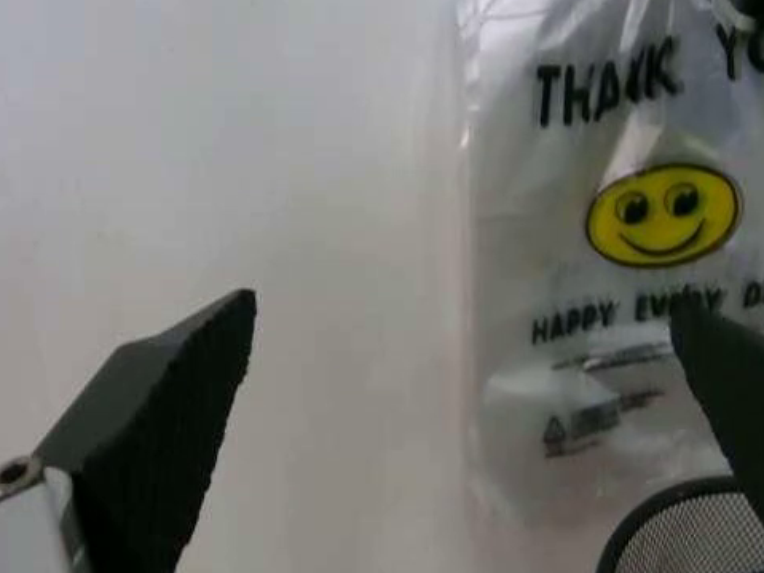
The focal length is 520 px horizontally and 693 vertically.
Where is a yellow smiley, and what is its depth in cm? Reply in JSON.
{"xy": [664, 216], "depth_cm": 38.9}
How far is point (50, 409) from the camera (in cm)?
38.3
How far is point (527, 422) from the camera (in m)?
0.41
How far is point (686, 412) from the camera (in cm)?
42.1
